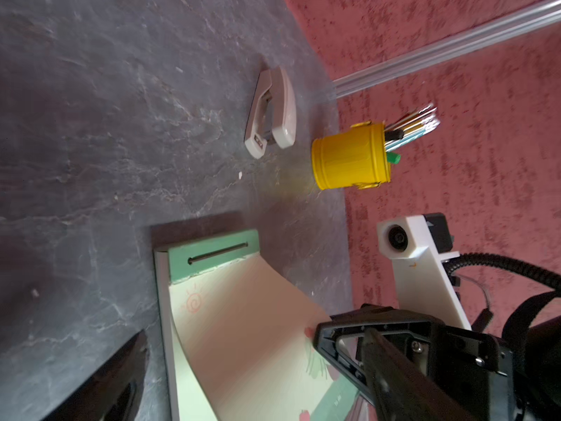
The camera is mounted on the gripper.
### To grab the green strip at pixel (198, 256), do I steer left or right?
It's left for the green strip at pixel (198, 256).

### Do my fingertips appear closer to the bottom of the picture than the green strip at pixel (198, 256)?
Yes.

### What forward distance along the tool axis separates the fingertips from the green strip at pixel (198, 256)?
Close to 2.7 inches.

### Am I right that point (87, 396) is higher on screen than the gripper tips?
No.

